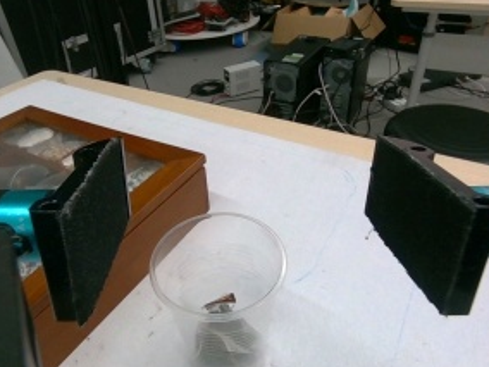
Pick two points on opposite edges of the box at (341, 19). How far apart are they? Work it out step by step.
Physical size ≈ 67.6 cm
Edge pixels: (275, 23), (378, 17)
Apparent size = sqrt((378 - 275)^2 + (23 - 17)^2) = 103 px
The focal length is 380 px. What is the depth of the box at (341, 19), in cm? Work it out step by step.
Depth = focal length * physical size / apparent size = 380 * 67.6 / 103 = 249.4 cm
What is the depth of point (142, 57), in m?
2.639
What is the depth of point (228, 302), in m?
0.234
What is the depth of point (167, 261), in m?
0.208
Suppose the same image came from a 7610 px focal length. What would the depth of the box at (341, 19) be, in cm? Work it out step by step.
Depth = focal length * physical size / apparent size = 7610 * 67.6 / 103 = 4994.5 cm
